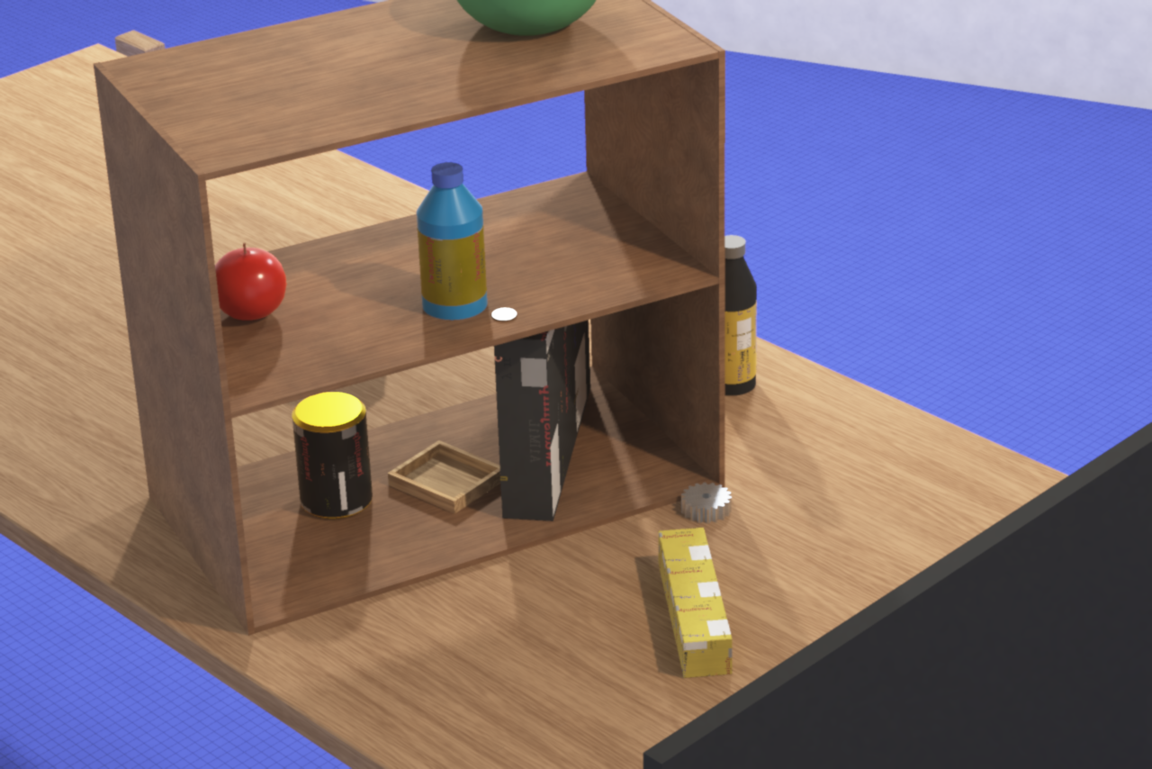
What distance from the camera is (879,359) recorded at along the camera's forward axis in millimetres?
4680

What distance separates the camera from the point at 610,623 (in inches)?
98.97

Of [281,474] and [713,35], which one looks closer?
[281,474]

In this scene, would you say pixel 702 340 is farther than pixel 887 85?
No

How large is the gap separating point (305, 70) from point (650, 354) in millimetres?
529

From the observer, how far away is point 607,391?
2878mm

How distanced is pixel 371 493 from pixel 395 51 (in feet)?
1.54

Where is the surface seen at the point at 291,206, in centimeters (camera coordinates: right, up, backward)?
(-35.7, 22.3, -330.7)

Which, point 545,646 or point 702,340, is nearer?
point 545,646

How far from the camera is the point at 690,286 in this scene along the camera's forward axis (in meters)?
2.58

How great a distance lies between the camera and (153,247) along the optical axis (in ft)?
8.07

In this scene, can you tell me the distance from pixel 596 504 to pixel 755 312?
0.31 metres

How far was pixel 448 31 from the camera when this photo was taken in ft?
8.30

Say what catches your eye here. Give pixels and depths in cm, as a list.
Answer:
- box (695, 602): 246.8 cm
- bottle (451, 247): 249.1 cm

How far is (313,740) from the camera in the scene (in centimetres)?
241.1

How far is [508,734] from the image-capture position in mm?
2371

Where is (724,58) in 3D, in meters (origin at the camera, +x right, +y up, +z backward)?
(0.139, 0.305, -2.475)

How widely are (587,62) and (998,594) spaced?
2.041ft
